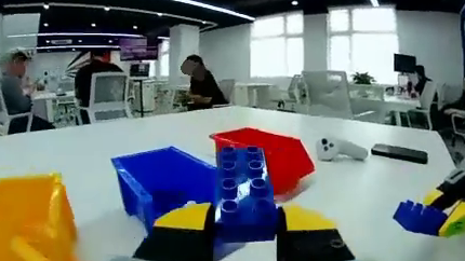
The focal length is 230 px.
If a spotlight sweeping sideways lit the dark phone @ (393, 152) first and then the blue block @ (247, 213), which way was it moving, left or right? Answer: left
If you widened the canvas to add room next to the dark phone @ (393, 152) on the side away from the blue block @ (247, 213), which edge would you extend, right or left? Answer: right
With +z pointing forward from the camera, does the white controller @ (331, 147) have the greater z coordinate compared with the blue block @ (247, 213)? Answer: yes
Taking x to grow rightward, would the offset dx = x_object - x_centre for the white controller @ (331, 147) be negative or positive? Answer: positive
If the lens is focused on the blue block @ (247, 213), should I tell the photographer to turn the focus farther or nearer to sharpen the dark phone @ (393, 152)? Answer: farther
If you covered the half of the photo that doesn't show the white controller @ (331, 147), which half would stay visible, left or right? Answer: right
